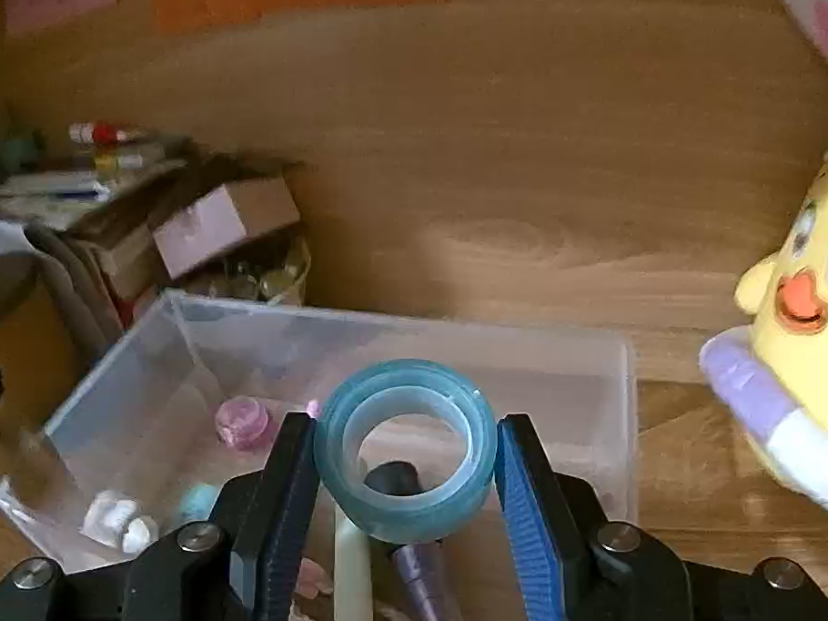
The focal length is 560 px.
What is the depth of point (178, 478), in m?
0.295
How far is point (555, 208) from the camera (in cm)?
33.6
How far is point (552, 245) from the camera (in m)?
0.350
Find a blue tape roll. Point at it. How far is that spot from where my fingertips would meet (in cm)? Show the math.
Where the fingertips would meet: at (406, 448), depth ≈ 12.9 cm
Blue tape roll: at (379, 393), depth ≈ 12.6 cm
Forward = object depth - fingertip depth = 12.6 - 12.9 = -0.3 cm
Right of the fingertips ≈ -0.6 cm
Down from the fingertips ≈ -1.4 cm
Distance = sqrt(forward^2 + right^2 + down^2) = sqrt((-0.3)^2 + (-0.6)^2 + (-1.4)^2) = 1.6 cm
